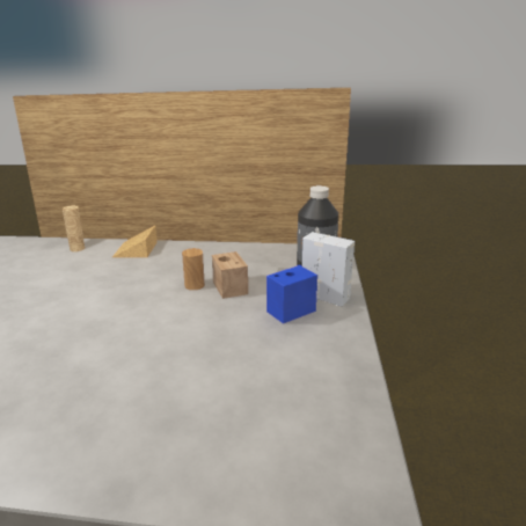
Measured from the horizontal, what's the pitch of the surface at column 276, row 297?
90 deg.

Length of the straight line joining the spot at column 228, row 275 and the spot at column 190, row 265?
6.7cm.

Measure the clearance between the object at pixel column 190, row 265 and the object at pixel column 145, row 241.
13.8cm.

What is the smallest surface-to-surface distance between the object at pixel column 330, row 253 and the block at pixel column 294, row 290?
1.8cm.

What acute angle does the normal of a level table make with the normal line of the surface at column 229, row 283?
90 deg.

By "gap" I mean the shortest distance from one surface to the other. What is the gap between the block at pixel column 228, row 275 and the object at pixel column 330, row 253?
8.3cm.

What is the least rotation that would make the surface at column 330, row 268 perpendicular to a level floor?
0 deg.

